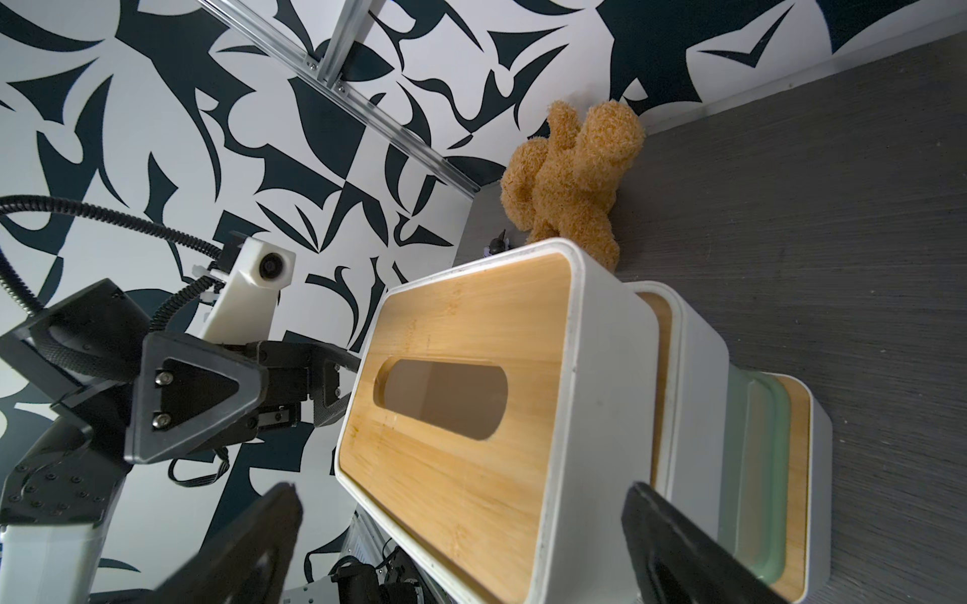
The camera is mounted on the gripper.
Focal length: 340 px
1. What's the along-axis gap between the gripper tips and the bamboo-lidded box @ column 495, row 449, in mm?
I'd say 28 millimetres.
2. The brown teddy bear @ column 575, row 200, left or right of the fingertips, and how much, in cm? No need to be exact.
I'd say 15 centimetres right.
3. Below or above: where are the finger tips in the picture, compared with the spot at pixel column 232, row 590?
The finger tips appear above the spot at pixel column 232, row 590 in the picture.
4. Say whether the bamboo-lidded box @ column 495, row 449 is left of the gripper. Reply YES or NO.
NO.
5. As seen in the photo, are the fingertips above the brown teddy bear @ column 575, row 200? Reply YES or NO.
NO.
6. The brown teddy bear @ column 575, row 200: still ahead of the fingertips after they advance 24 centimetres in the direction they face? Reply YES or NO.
YES.
